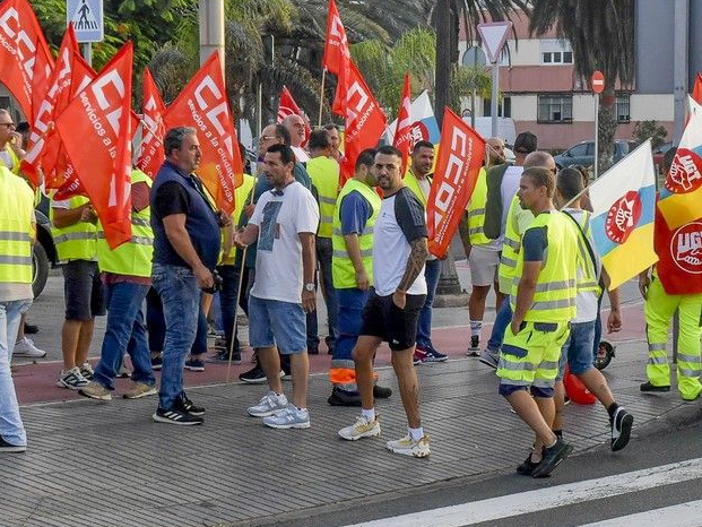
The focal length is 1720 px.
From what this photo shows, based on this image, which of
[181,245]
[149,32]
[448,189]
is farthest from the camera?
[149,32]

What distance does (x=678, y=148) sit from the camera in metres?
12.0

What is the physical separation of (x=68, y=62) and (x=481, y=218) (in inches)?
141

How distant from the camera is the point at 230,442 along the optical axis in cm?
1028

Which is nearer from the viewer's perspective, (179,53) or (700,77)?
(700,77)

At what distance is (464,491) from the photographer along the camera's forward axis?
9.33 meters

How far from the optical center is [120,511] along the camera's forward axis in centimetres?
861

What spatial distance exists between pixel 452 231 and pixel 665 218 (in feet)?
5.65

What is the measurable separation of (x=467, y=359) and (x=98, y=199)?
12.8 feet

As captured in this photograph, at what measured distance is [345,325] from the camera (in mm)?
11776

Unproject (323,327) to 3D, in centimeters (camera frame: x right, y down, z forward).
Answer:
(-24, 58, 1577)

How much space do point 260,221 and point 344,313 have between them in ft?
3.74

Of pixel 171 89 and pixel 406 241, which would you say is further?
pixel 171 89

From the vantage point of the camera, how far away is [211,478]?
30.8 feet

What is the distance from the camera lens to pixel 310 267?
11.1 meters

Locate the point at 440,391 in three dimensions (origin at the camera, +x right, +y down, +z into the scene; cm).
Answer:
(63, 91, 1222)

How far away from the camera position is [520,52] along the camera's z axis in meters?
77.0

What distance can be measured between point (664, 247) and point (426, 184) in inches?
89.3

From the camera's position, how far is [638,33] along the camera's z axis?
14.3 metres

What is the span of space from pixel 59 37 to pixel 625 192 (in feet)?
77.2

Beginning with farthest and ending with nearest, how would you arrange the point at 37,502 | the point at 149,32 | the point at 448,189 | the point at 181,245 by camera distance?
1. the point at 149,32
2. the point at 448,189
3. the point at 181,245
4. the point at 37,502

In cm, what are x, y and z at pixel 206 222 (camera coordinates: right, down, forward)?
(-91, -26, 1099)

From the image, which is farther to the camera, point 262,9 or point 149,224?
point 262,9
